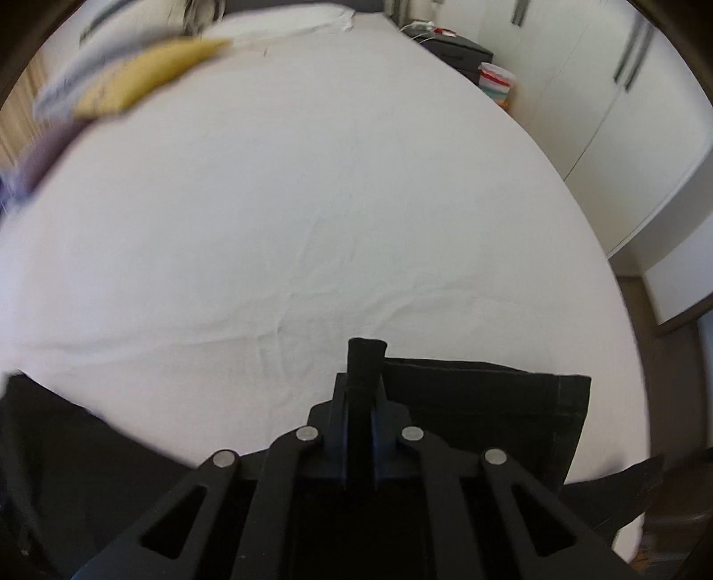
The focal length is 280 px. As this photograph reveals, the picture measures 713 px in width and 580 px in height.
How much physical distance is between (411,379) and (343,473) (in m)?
0.08

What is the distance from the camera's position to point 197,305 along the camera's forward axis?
175mm

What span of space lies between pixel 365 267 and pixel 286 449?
0.15 metres

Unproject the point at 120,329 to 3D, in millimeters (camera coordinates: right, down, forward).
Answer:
(-185, 15, 164)

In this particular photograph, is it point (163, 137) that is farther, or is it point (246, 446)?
point (163, 137)

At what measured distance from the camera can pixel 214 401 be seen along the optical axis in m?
0.15

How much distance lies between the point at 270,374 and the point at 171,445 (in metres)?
0.09

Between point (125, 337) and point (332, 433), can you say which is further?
point (125, 337)

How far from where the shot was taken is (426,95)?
36.6 cm

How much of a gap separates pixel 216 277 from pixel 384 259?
12.6 cm

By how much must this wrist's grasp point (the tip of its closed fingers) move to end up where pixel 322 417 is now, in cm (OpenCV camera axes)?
(-1.2, 0.0, -3.8)

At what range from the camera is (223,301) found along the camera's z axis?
0.18m

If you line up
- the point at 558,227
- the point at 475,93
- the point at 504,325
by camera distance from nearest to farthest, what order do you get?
the point at 504,325
the point at 558,227
the point at 475,93

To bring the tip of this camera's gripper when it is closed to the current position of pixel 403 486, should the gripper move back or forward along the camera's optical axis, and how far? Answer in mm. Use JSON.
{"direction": "back", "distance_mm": 63}

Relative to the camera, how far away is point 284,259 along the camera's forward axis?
0.647 feet

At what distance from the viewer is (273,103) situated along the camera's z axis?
33.2cm

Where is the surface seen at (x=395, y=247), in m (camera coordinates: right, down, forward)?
(0.033, -0.048, 0.208)

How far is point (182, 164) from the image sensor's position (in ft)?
0.87

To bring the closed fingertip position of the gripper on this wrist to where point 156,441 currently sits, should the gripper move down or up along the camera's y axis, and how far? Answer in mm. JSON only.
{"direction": "down", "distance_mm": 51}

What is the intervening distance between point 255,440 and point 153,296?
137 millimetres

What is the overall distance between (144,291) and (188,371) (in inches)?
3.49

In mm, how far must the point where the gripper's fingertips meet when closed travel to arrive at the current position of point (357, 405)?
29

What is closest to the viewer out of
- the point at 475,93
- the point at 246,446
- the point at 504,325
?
the point at 246,446

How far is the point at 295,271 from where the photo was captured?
193 millimetres

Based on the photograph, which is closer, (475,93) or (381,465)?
(381,465)

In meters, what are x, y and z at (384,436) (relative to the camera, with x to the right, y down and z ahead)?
(0.010, 0.039, 0.080)

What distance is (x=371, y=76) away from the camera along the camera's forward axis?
389 mm
